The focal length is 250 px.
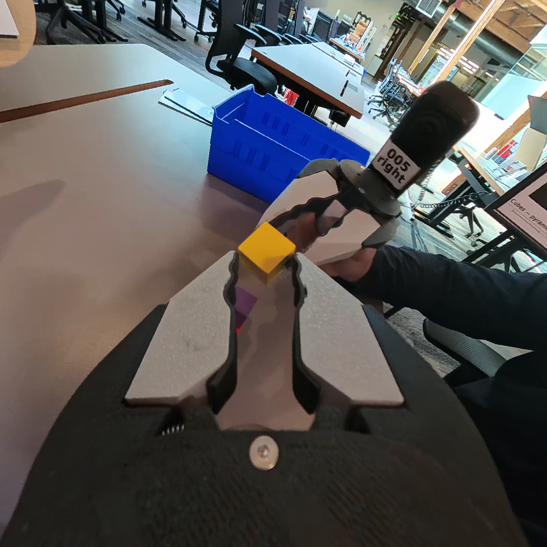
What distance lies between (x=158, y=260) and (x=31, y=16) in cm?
23.7

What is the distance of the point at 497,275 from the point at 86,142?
63.7cm

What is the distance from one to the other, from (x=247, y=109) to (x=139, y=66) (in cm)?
31.3

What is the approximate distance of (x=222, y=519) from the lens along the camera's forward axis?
0.134 feet

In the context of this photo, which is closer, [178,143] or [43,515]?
[43,515]

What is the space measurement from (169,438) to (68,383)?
0.635 feet

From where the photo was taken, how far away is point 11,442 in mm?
154

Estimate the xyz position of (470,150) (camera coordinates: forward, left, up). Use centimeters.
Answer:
(260.6, -197.9, 124.6)

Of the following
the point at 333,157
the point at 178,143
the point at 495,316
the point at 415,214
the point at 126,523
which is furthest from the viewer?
the point at 415,214

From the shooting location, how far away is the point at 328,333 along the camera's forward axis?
82mm

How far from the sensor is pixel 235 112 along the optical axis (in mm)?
454

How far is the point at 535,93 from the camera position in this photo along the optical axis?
10.743ft

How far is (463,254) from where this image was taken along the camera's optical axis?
285.7cm

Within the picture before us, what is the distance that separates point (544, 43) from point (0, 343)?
24.797 feet

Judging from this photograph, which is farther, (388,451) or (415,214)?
(415,214)

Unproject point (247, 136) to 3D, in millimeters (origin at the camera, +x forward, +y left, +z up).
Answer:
(368, 38, 201)

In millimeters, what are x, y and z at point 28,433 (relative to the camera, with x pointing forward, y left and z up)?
(159, 161, -105)

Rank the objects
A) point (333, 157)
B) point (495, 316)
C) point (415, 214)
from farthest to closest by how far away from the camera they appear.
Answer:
point (415, 214), point (333, 157), point (495, 316)

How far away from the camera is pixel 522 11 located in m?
5.121

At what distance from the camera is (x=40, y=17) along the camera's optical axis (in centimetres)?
220.9

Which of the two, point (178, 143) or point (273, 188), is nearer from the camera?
point (273, 188)

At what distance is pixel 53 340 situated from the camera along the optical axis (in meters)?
0.196
